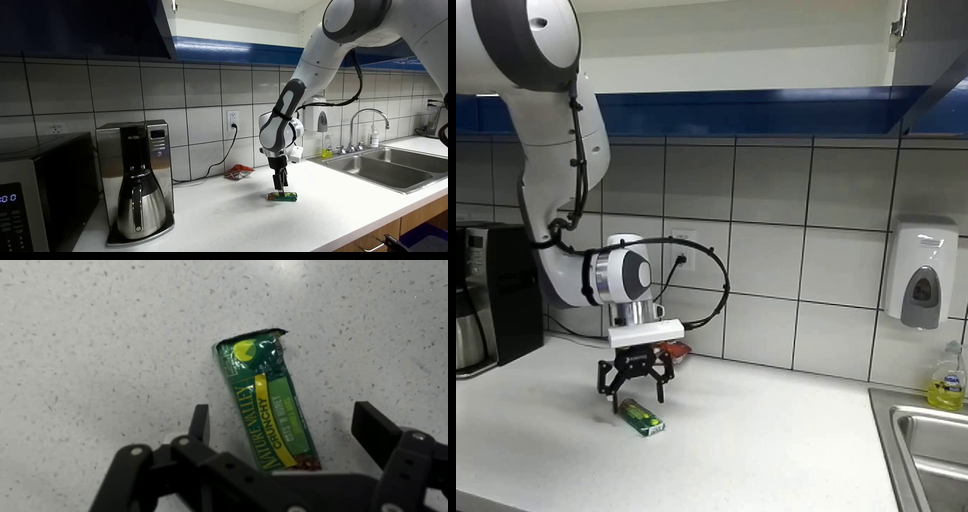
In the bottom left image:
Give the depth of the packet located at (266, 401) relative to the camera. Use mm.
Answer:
170
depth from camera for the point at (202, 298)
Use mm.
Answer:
187
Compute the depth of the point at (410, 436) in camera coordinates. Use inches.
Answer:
4.3
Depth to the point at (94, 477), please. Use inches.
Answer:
8.4
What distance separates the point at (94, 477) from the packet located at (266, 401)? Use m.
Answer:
0.151
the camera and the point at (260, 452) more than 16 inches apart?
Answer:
No.
